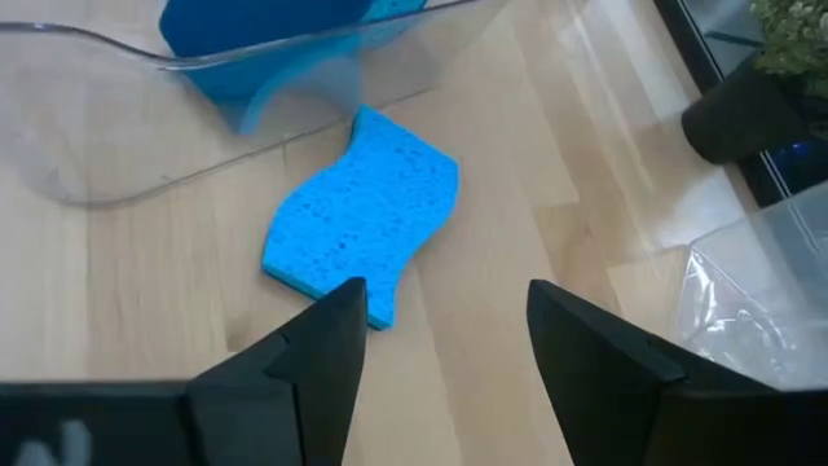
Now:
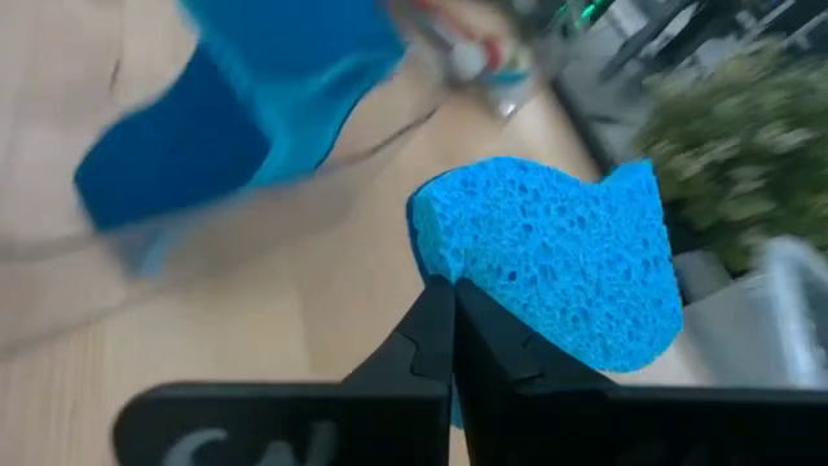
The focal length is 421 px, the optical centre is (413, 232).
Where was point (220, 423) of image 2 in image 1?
on the gripper
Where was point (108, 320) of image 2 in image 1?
[212, 178]
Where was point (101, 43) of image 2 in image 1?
out of view
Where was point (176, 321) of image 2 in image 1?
[278, 183]
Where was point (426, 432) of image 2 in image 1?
on the gripper
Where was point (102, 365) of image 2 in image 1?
[215, 221]
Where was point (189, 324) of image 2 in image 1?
[291, 186]
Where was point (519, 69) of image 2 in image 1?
out of view
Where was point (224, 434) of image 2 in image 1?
on the gripper
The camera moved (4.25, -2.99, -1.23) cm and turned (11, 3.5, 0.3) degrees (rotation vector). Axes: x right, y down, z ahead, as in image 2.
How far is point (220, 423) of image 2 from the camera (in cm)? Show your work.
Match in image 1: it moves with the camera, so can't triangulate
Depth ≈ 3.4 cm
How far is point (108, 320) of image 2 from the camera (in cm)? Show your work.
Match in image 1: (212, 178)
Lens distortion: small
Corrected for the turn = (212, 178) rotated by (-11, -3.5, -0.3) degrees = (181, 260)
Disparity in x = 181 − 108 = 73 px
Pixels from centre = 181 − 413 = -232 px
Depth = (focal length × move right − pixels from centre × move ahead) / disparity = (421 × 4.25 − (-232) × (-1.23)) / 73 = (1789.25 − 285.36) / 73 = 1503.89 / 73 = 20.6 cm
